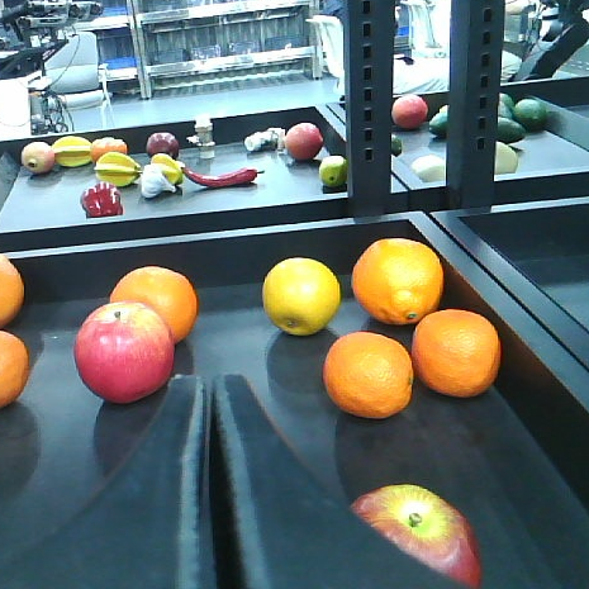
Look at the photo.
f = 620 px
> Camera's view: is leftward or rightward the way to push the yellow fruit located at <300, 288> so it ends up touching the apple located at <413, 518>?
rightward
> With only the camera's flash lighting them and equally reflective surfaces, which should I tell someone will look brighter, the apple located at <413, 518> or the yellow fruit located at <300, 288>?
the apple
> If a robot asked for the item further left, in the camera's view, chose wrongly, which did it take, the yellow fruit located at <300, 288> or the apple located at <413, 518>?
the apple
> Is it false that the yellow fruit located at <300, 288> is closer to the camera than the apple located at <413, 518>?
yes
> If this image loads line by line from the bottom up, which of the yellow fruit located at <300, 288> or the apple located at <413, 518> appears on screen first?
the apple
